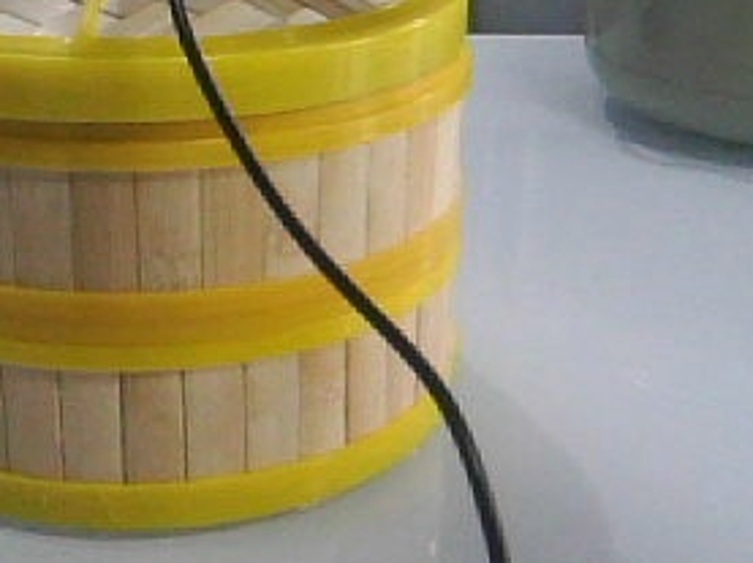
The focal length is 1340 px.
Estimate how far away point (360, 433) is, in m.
0.42
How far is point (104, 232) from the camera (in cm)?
36.7
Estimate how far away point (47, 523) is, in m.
0.40
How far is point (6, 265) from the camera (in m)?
0.38
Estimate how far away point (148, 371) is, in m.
0.38
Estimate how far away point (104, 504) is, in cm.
39.4
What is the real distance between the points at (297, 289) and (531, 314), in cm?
19.3
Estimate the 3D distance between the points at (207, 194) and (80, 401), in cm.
7.2
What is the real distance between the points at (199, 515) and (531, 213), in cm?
31.0
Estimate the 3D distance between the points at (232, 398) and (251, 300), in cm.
3.1
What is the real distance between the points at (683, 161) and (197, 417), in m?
0.43
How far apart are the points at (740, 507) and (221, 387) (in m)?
0.17
